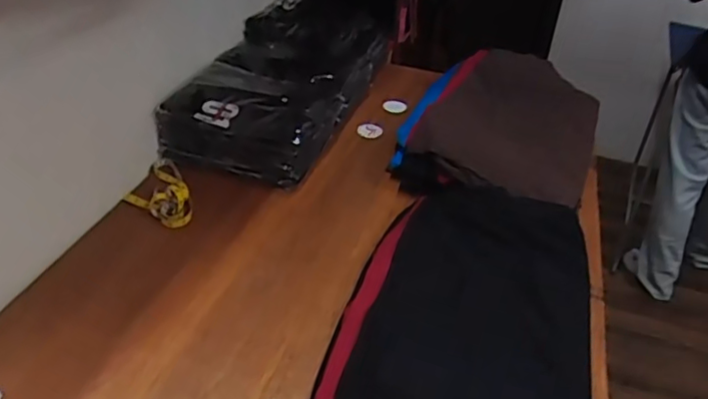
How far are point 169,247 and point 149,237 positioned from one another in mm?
45

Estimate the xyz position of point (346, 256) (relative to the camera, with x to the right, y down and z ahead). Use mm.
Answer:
(-13, 103, 1090)

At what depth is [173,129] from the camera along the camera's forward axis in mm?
1193

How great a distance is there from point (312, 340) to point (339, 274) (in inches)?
6.89

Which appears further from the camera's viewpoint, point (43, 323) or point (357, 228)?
point (357, 228)

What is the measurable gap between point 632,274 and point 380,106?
4.475 ft

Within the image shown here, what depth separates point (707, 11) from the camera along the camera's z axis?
185.5 centimetres

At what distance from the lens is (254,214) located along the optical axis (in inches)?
44.64

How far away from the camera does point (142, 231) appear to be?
3.532 ft

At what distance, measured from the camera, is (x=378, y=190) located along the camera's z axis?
47.64 inches

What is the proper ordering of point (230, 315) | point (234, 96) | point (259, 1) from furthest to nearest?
point (259, 1) → point (234, 96) → point (230, 315)

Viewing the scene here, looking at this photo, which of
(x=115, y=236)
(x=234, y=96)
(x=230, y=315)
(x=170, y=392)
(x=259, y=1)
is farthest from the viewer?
(x=259, y=1)

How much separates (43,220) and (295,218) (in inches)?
19.14

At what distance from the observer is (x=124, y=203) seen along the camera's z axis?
1.136 m

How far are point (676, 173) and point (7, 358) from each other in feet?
6.416

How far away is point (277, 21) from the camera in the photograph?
148.1cm

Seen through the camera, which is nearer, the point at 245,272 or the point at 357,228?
the point at 245,272

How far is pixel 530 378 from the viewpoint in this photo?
2.832 ft

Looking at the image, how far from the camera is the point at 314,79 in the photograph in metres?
1.327

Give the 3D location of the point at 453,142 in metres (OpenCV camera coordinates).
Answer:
(0.192, -0.109, 1.148)

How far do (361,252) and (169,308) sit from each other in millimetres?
342

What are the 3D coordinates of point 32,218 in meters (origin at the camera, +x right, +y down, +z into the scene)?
(-0.611, 0.035, 1.159)

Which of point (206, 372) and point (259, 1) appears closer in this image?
point (206, 372)
